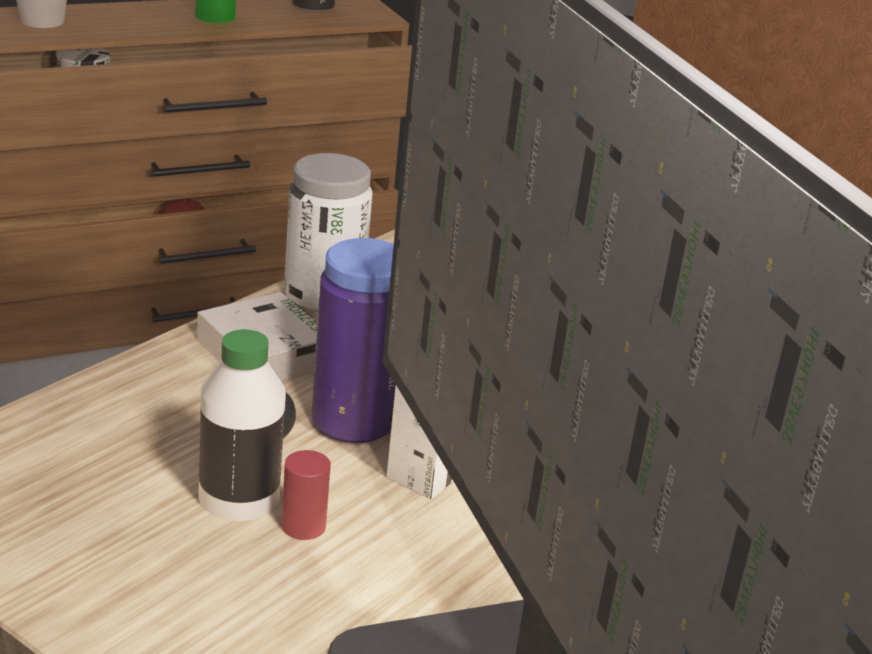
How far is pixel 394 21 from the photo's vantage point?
88.04 inches

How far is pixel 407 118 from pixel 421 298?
0.359 feet

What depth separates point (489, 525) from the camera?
812 millimetres

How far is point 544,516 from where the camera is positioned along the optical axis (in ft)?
2.42

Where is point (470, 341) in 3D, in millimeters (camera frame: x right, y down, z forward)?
(19, 8, 813)

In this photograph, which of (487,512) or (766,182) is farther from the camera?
(487,512)

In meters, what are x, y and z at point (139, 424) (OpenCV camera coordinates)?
(-0.217, 0.071, 1.058)

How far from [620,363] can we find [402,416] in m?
0.37

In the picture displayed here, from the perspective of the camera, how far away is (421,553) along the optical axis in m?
0.96

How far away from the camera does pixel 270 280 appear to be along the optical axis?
2.34 meters

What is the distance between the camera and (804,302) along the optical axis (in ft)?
1.66

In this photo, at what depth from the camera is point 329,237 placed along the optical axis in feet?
3.89

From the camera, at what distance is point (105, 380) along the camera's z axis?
1.10m

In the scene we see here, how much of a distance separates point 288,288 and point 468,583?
0.38m

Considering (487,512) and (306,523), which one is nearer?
(487,512)

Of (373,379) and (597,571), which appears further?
(373,379)

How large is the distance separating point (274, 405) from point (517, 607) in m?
0.20
